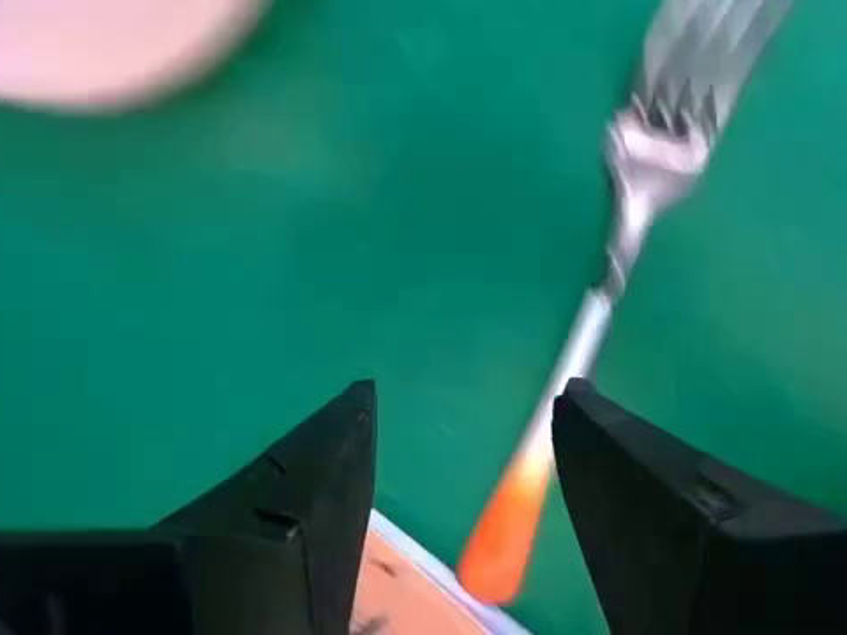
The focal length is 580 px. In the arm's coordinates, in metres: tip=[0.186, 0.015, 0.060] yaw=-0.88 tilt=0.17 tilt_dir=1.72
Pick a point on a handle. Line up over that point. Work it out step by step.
Handle: at (505, 517)
Where the gripper would land: (489, 320)
Error right in the picture ≈ 0.008 m
Error up in the picture ≈ -0.065 m
Picture right, in the arm's axes = (cos(yaw), sin(yaw)) = (cos(-0.88), sin(-0.88)) = (0.637, -0.771)
Picture up, in the arm's axes = (-sin(yaw), cos(yaw)) = (0.771, 0.637)
Move = error right × picture right + error up × picture up = 0.008 × (0.637, -0.771) + (-0.065) × (0.771, 0.637) = (-0.045, -0.048) m
New position = tip + move = (0.186, 0.015) + (-0.045, -0.048) = (0.141, -0.033) m
Distance to move = √((-0.045)² + (-0.048)²) = 0.066 m
Lined up before moving (within 0.02 m)? 0.066 ≥ 0.02, so no
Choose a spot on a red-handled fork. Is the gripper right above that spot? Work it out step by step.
Red-handled fork: at (618, 265)
Where the gripper would land: (489, 320)
Error right in the picture ≈ 0.035 m
Error up in the picture ≈ 0.017 m
Picture right, in the arm's axes = (cos(yaw), sin(yaw)) = (cos(-0.88), sin(-0.88)) = (0.637, -0.771)
Picture up, in the arm's axes = (-sin(yaw), cos(yaw)) = (0.771, 0.637)
Move = error right × picture right + error up × picture up = 0.035 × (0.637, -0.771) + 0.017 × (0.771, 0.637) = (0.035, -0.016) m
New position = tip + move = (0.186, 0.015) + (0.035, -0.016) = (0.221, -0.001) m
Distance to move = √(0.035² + (-0.016)²) = 0.038 m
Lined up (within 0.02 m)? 0.038 ≥ 0.02, so no
